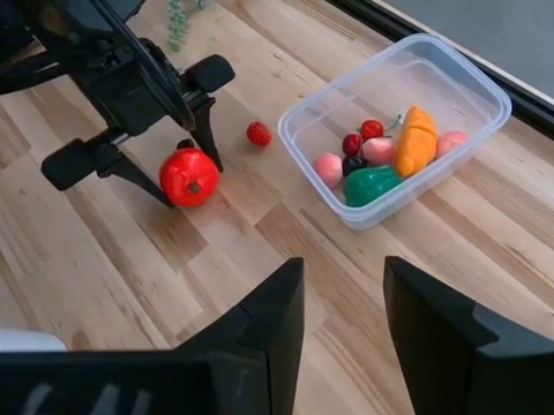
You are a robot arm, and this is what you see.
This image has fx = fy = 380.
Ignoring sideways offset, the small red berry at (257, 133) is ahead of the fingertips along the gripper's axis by 0.32 meters.
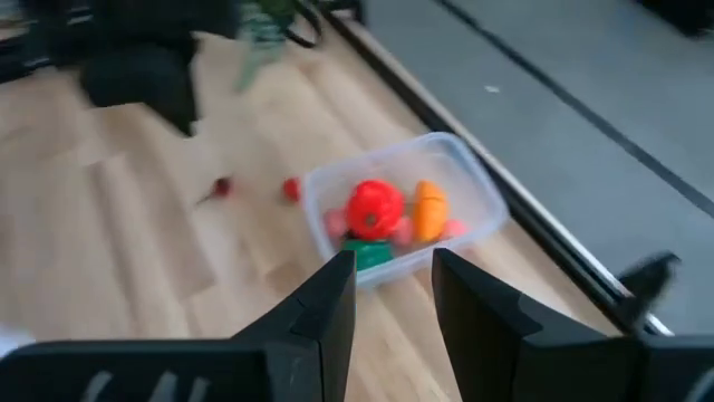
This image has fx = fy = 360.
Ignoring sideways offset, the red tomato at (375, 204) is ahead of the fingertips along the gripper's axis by 0.23 meters.
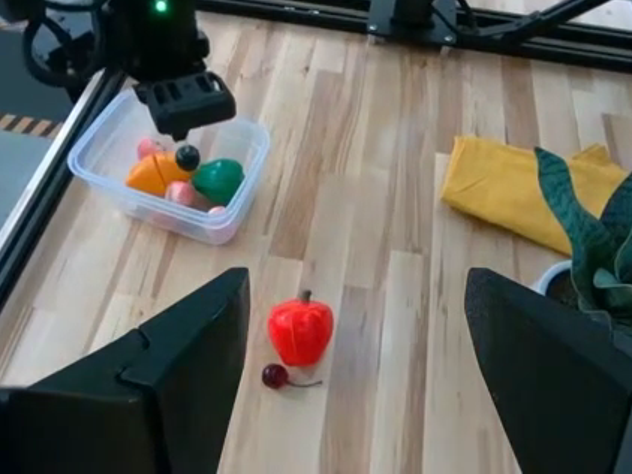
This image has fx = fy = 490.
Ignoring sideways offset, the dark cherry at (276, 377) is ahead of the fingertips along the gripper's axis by 0.25 meters.
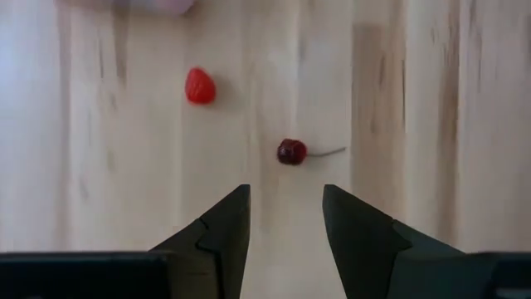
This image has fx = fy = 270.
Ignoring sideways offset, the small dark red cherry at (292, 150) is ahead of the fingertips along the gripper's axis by 0.09 meters.
